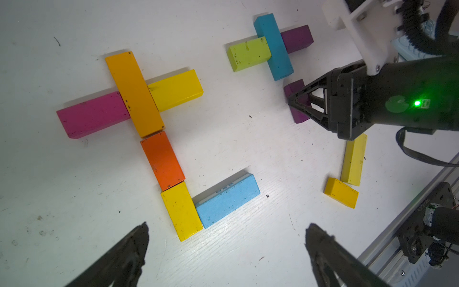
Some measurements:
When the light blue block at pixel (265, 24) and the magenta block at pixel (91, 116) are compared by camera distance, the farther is the light blue block.
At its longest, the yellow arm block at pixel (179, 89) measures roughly 2.3 inches.
